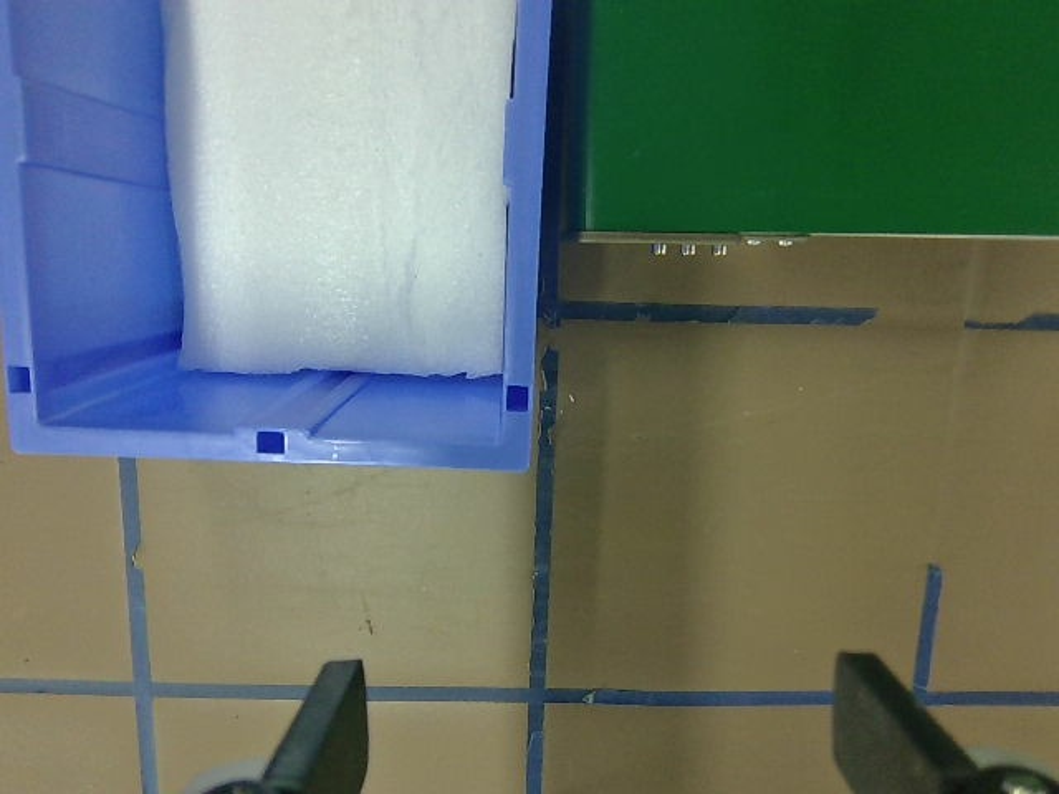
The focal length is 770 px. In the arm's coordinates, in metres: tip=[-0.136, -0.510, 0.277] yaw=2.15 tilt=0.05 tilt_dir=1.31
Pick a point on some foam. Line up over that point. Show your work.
Foam: pixel (336, 124)
Spot straight below the gripper: (542, 426)
Gap right in the image ~ -0.099 m
Gap up in the image ~ 0.161 m
Image right, in the arm's axes = (cos(yaw), sin(yaw)) = (cos(2.15), sin(2.15)) = (-0.547, 0.837)
Image up, in the arm's axes = (-sin(yaw), cos(yaw)) = (-0.837, -0.547)
Move = gap right * image right + gap up * image up = -0.099 * (-0.547, 0.837) + 0.161 * (-0.837, -0.547) = (-0.081, -0.171) m
Goal = tip + move = (-0.136, -0.510) + (-0.081, -0.171) = (-0.217, -0.681) m
Length of the move = sqrt((-0.081)**2 + (-0.171)**2) = 0.189 m
Lined up before moving (within 0.02 m)? 0.189 >= 0.02, so no
